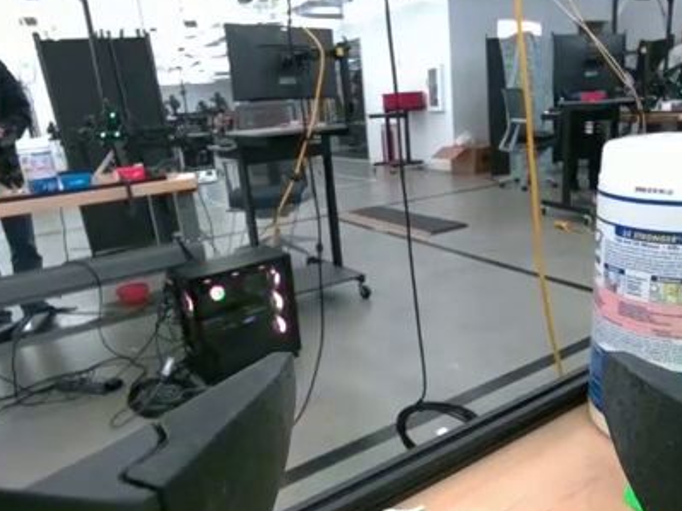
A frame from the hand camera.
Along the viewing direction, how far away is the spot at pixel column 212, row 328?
About 194.8cm
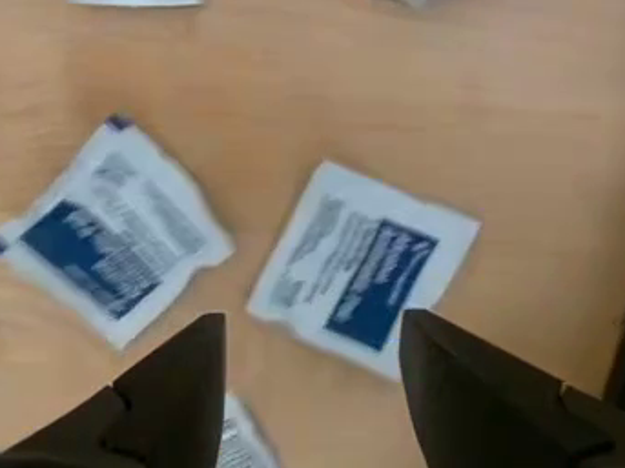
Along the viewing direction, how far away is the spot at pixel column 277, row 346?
About 17.7cm
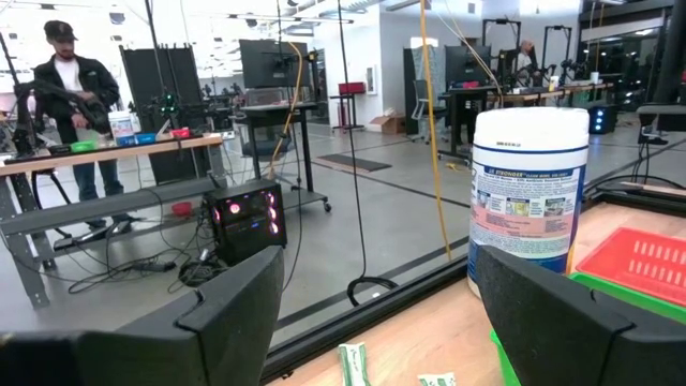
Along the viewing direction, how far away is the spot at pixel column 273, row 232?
About 205.6cm
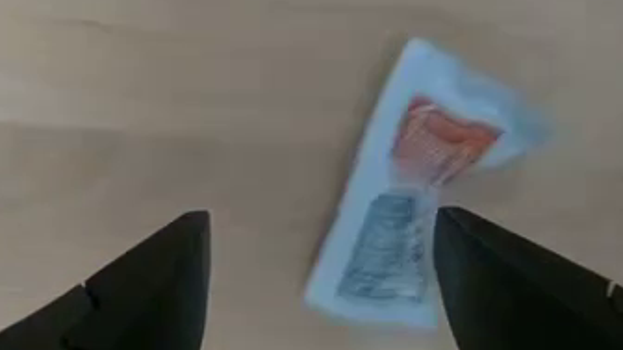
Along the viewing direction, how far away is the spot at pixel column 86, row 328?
About 6.3cm
